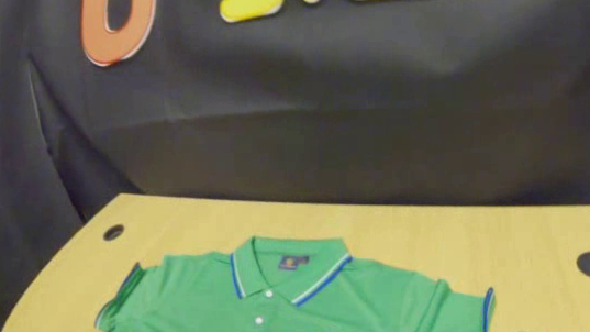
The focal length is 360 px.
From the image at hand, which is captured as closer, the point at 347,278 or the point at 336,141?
the point at 347,278

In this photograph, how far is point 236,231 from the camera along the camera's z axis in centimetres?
59.0

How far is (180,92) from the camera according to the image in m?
0.611

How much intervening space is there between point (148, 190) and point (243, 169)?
31.3cm

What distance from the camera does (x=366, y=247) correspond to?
18.65 inches

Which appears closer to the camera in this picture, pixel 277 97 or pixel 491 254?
pixel 491 254

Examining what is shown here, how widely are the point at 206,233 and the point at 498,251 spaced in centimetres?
47.7

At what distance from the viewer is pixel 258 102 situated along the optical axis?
0.553 meters

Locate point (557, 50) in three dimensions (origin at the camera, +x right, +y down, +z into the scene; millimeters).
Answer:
(306, -176, 324)

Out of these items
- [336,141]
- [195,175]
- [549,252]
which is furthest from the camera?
[195,175]

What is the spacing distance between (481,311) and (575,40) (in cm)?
39.6

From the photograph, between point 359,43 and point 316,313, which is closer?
point 316,313

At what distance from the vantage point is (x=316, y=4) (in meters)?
0.441

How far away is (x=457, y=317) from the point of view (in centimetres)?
31.7

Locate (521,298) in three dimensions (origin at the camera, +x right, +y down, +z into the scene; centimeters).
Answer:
(24.2, 17.2, 30.6)

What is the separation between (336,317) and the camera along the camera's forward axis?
368 millimetres

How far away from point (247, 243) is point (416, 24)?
42.3 cm

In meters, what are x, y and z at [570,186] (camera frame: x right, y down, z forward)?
(0.408, 0.030, 0.408)

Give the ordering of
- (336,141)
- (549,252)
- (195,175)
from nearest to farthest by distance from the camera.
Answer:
(549,252), (336,141), (195,175)

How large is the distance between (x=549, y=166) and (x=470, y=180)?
125mm

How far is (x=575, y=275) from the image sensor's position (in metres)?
0.301

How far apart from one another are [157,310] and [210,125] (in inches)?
13.79

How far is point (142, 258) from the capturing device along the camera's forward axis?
0.575 m
